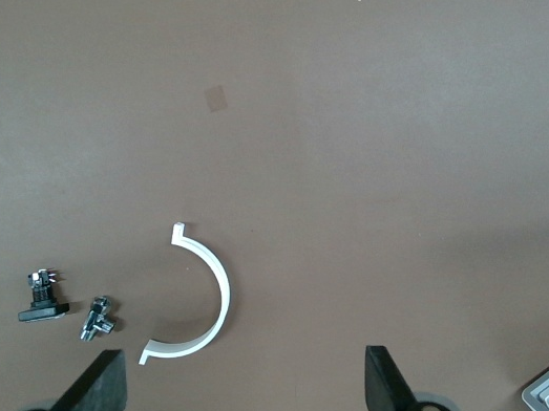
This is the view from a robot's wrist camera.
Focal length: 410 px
[request] Not the pixel distance, the real one: how far is the spot at (133, 204) from the spot at (88, 94)?
a. 32.2 centimeters
b. 15.3 centimeters
c. 143.2 centimeters
d. 67.9 centimeters
[reply] b
[request] Camera distance of the spot at (133, 204)?
a. 28.6 centimeters
b. 53.4 centimeters
[reply] b
[request] Please compute the straight-line distance between the spot at (525, 322) and the spot at (275, 331).
a. 11.6 centimeters
b. 56.1 centimeters
c. 33.2 centimeters
d. 19.6 centimeters
[reply] c
[request] How far away from the viewer does the spot at (525, 322) sit?
a. 53.7 centimeters
b. 98.0 centimeters
[reply] a
